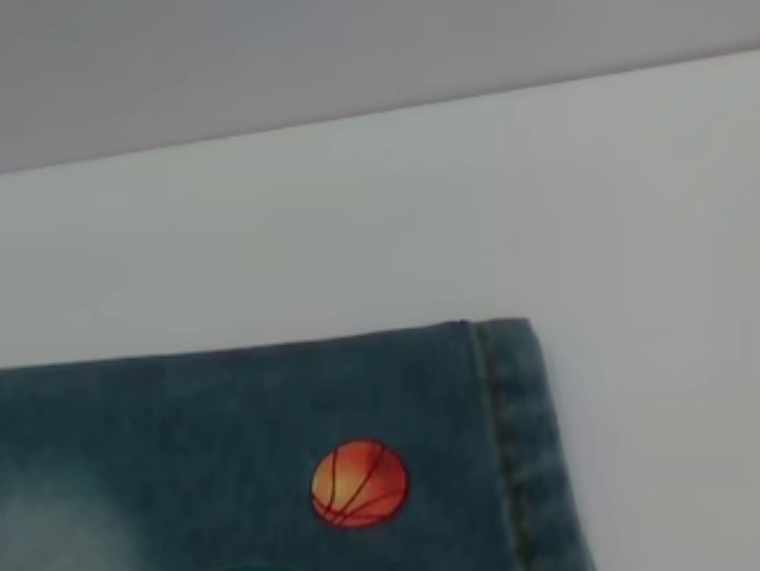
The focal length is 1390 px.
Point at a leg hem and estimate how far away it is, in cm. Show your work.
Pixel: (537, 518)
Edge pixels: (513, 544), (581, 531)
Apparent size = √((581 − 513)² + (544 − 531)²) = 69 px
Physical size ≈ 1.8 cm
Depth = focal length × physical size / apparent size = 1390 × 1.8 / 69 = 36.3 cm
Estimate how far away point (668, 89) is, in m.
0.48
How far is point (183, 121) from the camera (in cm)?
52.8
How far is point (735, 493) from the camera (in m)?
0.36
